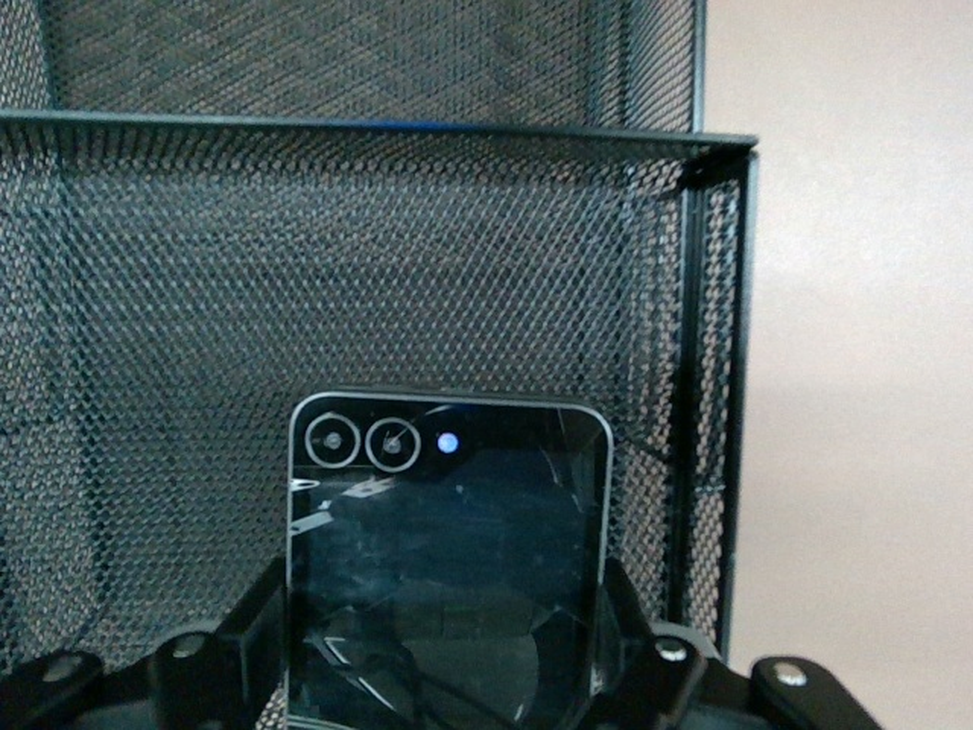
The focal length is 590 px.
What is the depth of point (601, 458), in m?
0.133
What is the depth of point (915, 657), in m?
0.331
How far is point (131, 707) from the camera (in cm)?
10.1
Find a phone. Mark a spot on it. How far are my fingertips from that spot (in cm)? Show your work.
Where the fingertips would meet: pixel (451, 581), depth ≈ 16.4 cm
Phone: pixel (450, 513), depth ≈ 13.3 cm
Forward = object depth − fingertip depth = 13.3 − 16.4 = -3.1 cm
Right of the fingertips ≈ 0.2 cm
Down from the fingertips ≈ -2.7 cm
Total distance = √(forward² + right² + down²) = √((-3.1)² + 0.2² + (-2.7)²) = 4.1 cm
